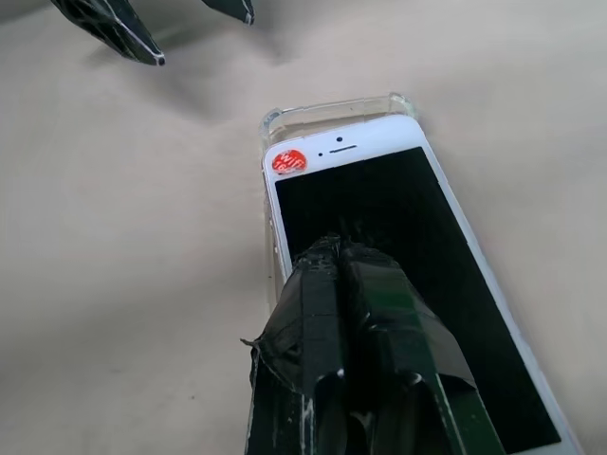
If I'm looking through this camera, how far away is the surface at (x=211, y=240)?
13.0cm
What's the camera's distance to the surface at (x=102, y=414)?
10.5cm
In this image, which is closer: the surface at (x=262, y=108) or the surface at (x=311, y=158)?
The surface at (x=311, y=158)
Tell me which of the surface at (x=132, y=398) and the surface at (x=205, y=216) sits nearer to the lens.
The surface at (x=132, y=398)
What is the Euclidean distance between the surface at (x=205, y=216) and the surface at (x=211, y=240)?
1.0cm
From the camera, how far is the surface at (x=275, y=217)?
12.3cm
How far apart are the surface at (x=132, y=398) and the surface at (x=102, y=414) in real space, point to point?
0.9cm
